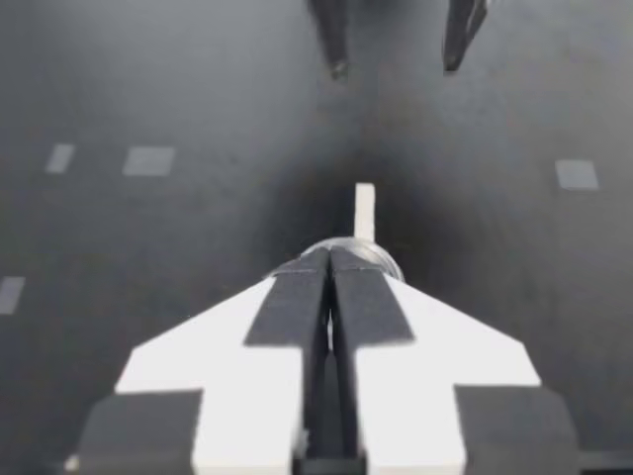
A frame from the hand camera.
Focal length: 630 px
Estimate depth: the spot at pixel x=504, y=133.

32.4 centimetres

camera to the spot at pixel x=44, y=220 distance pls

29.4 centimetres

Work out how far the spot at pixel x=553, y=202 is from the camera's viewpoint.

29.8 centimetres

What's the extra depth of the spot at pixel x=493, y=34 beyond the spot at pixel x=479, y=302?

10.3 centimetres

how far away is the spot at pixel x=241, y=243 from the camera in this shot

28.5 centimetres

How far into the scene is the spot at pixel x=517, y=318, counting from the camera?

26.3 centimetres

